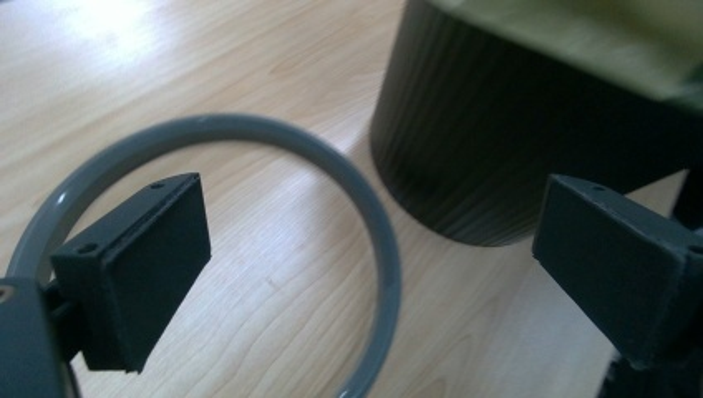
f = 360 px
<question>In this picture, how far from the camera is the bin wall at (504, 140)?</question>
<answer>19.5 cm</answer>
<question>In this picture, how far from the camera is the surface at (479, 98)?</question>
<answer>18.6 cm</answer>
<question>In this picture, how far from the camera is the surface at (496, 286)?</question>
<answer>29.7 cm</answer>
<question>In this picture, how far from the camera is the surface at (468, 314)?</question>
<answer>28.2 cm</answer>
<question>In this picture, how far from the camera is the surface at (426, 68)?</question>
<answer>20.8 cm</answer>
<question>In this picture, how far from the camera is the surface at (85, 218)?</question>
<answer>26.0 cm</answer>
